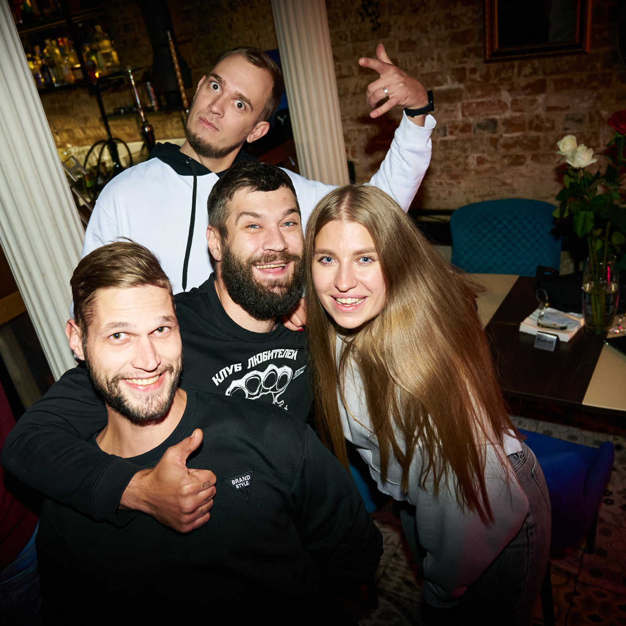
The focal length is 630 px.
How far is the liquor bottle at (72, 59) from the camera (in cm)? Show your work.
Edge pixels: (64, 37), (79, 80)
Actual size ≈ 32.2 cm
Size in the image = √((79 - 64)² + (80 - 37)²) = 46 px
Distance from the camera = focal length × actual size / size in the image = 630 × 32.2 / 46 = 441.0 cm
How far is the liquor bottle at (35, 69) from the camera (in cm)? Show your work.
Edge pixels: (30, 54), (42, 89)
Actual size ≈ 28.2 cm
Size in the image = √((42 - 30)² + (89 - 54)²) = 37 px
Distance from the camera = focal length × actual size / size in the image = 630 × 28.2 / 37 = 480.2 cm
